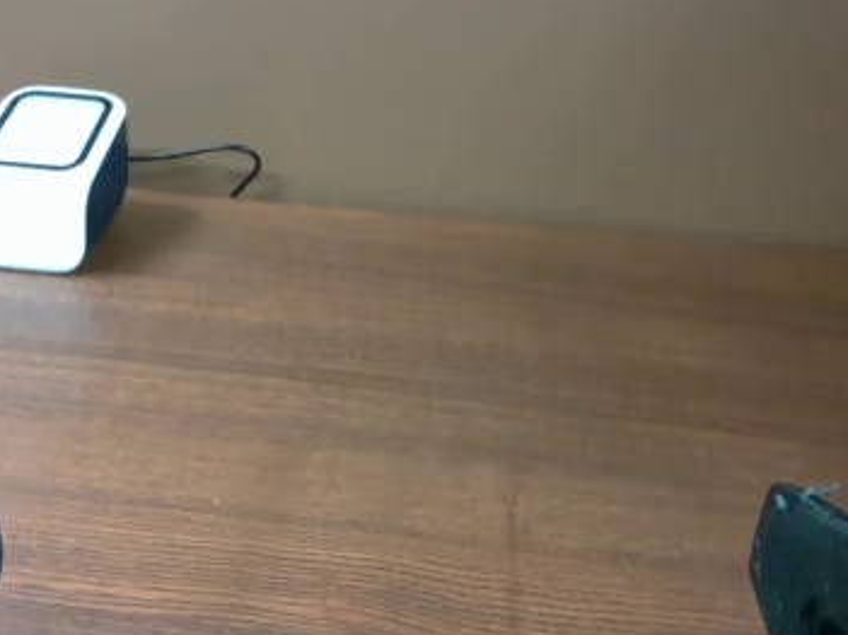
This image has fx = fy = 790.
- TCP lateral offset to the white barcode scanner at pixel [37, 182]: left: 0.21 m
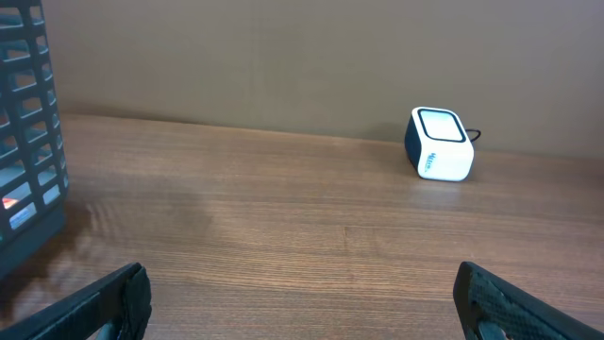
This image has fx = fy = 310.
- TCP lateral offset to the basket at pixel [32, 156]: left: 0.24 m
